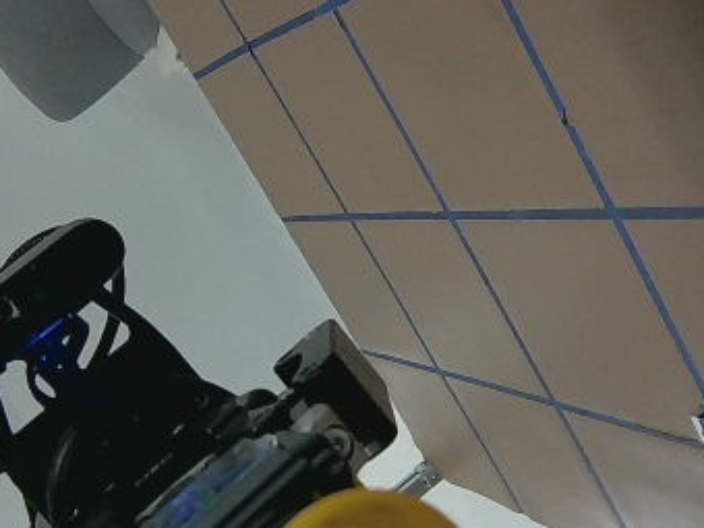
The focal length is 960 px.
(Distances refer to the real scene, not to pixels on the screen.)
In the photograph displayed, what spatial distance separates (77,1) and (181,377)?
2.066 metres

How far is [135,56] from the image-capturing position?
7.363ft

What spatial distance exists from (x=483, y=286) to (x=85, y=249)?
2.394ft

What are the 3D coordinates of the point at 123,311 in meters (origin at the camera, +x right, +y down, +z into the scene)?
(-0.077, 0.016, 0.321)

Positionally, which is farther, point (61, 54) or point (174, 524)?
point (61, 54)

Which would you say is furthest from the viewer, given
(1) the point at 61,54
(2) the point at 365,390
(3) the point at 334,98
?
(1) the point at 61,54

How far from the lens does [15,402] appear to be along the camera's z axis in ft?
1.067

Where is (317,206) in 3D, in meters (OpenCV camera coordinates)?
(-0.045, -0.075, 1.248)

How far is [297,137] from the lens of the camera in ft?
3.850

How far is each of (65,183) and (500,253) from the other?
1.679m

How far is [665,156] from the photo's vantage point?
0.676m

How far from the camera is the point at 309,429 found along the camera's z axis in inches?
9.40

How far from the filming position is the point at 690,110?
633 mm

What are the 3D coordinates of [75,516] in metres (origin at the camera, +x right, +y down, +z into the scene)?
(-0.084, 0.077, 0.288)

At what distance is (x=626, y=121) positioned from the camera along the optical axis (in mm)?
685

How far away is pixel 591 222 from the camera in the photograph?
79.1 cm

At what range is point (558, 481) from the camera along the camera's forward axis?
116.3 centimetres

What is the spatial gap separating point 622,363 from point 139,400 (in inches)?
26.02

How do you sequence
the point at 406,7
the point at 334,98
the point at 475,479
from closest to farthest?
1. the point at 406,7
2. the point at 334,98
3. the point at 475,479

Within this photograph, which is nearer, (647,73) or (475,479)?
(647,73)

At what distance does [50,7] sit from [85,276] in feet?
6.654

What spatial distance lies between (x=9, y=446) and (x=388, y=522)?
0.674ft

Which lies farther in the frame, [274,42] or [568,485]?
[568,485]
